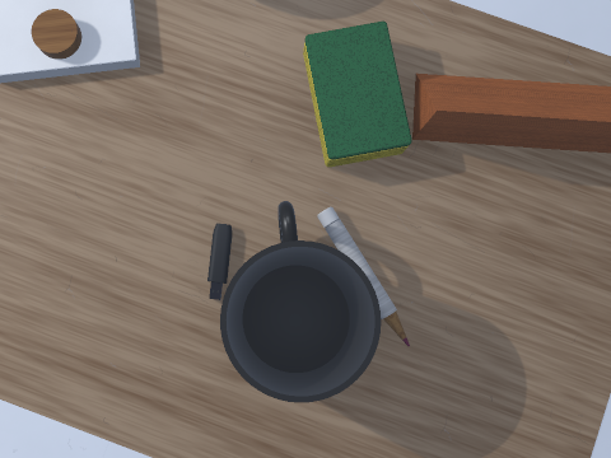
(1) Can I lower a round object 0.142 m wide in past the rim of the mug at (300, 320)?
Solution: No.
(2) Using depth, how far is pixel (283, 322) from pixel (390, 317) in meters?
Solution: 0.075 m.
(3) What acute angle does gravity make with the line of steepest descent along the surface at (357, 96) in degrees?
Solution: 90°.
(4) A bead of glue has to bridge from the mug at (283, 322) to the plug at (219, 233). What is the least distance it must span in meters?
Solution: 0.012 m.
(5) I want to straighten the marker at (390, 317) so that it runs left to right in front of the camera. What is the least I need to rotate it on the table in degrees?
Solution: 58°.
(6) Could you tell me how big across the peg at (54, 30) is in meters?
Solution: 0.032 m.
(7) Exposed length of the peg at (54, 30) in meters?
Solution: 0.013 m.
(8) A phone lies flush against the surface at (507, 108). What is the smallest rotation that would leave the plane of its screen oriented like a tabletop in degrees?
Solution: 57°.
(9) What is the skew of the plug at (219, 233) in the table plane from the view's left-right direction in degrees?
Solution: 84°.
